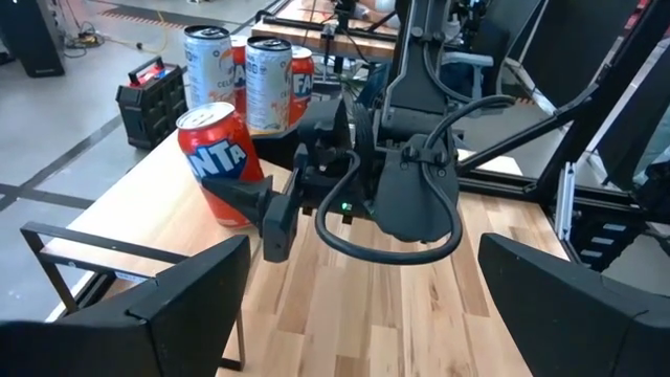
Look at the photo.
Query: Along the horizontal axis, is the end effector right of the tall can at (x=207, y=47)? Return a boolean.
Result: True
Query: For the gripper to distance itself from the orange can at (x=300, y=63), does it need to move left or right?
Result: right
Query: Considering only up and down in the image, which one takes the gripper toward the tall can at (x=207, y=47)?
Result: up
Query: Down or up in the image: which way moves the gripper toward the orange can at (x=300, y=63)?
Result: up
